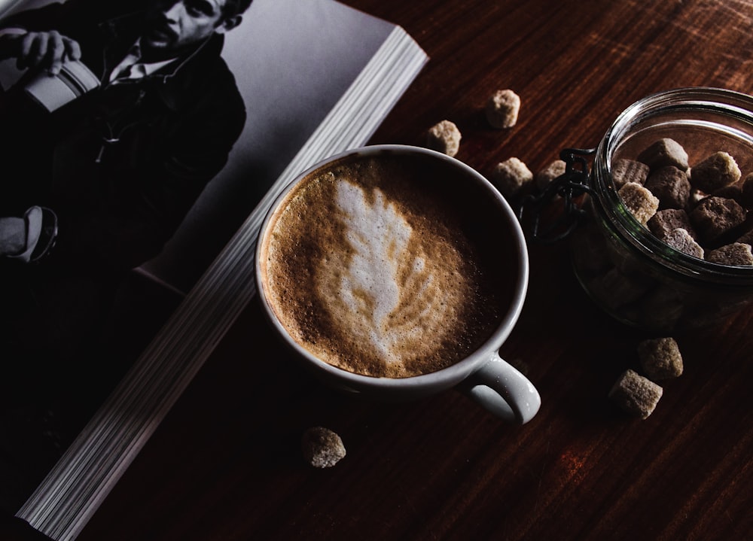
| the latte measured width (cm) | 9.3 |
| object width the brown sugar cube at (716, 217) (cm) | 2.0 |
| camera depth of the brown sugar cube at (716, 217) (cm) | 32.9 |
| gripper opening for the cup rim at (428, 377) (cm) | 9.1 |
